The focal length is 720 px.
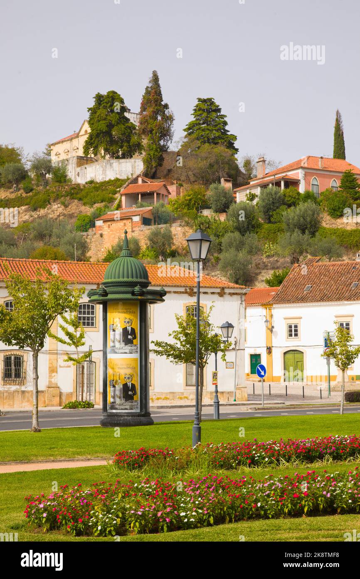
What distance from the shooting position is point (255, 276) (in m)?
69.8

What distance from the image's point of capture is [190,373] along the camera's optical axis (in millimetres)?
40656

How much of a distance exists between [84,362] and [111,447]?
21946 millimetres

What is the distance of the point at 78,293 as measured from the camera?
21.2m

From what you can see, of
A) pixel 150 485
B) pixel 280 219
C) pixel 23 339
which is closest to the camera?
pixel 150 485

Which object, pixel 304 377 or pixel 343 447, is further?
pixel 304 377

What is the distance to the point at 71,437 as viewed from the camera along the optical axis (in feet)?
59.6

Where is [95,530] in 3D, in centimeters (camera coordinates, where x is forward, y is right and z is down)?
(827, -97, 274)

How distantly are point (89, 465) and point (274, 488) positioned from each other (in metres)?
5.66

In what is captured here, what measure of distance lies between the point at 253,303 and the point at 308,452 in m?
43.2

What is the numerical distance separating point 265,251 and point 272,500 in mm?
64124

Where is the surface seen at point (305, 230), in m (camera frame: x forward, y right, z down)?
(71.38, 12.35, -5.75)

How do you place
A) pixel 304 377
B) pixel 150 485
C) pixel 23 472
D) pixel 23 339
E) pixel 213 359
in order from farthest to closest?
1. pixel 304 377
2. pixel 213 359
3. pixel 23 339
4. pixel 23 472
5. pixel 150 485

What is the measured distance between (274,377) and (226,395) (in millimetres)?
12646

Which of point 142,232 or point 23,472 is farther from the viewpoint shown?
point 142,232

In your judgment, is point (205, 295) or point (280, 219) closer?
point (205, 295)

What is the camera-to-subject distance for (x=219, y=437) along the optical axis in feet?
58.1

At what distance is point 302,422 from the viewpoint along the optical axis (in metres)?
21.3

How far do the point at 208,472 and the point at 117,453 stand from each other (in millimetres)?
1829

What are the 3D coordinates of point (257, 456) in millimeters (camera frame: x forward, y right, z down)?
(12984, 1390, 2984)

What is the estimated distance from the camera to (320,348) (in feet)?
168

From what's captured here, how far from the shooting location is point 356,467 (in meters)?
11.5

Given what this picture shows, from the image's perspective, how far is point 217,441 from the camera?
16.4 m
